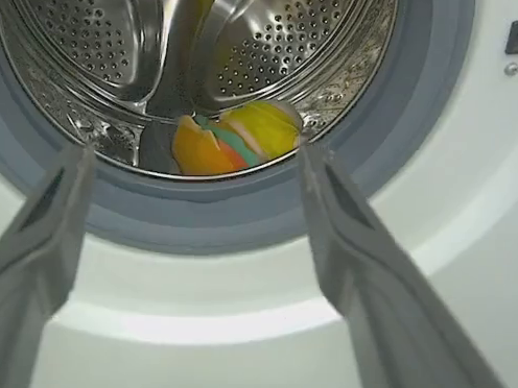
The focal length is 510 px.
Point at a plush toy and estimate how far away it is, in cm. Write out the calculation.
Pixel: (227, 145)
Edges: (172, 151), (301, 125)
Size in the image = √((301 - 172)² + (151 - 125)²) = 132 px
Physical size ≈ 15.8 cm
Distance = focal length × physical size / size in the image = 510 × 15.8 / 132 = 61.0 cm
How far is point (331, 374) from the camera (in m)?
0.451
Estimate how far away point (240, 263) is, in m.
0.411
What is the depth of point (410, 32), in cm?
34.6
